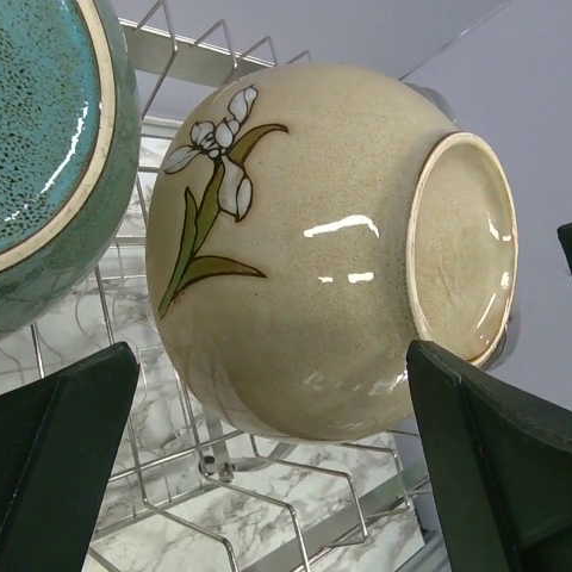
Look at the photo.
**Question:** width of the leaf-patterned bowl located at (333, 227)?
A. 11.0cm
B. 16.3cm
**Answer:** B

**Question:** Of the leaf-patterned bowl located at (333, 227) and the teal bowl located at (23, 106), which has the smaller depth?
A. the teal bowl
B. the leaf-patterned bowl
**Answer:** A

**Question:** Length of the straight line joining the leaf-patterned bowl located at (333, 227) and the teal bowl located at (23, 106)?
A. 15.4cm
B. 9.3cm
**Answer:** B

